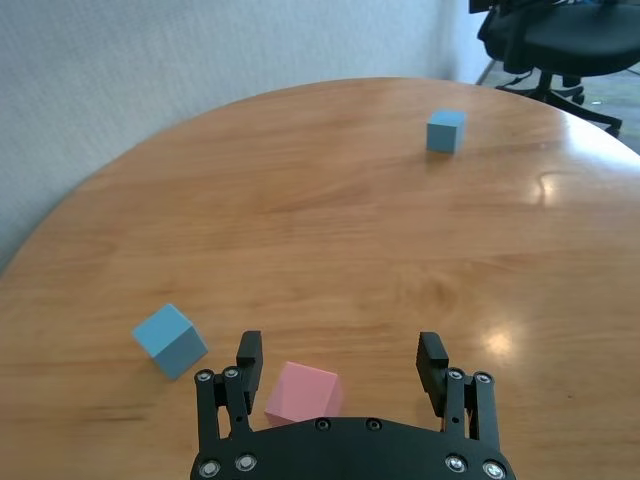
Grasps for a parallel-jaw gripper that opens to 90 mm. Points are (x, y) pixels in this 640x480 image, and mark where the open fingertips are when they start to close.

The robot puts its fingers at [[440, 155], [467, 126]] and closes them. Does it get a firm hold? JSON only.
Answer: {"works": true}

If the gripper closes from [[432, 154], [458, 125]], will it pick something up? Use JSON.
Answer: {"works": true}

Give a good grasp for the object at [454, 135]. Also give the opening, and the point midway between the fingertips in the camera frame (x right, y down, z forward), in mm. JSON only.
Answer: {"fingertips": [[421, 135], [471, 142]], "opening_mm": 52, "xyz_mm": [135, -109, 404]}

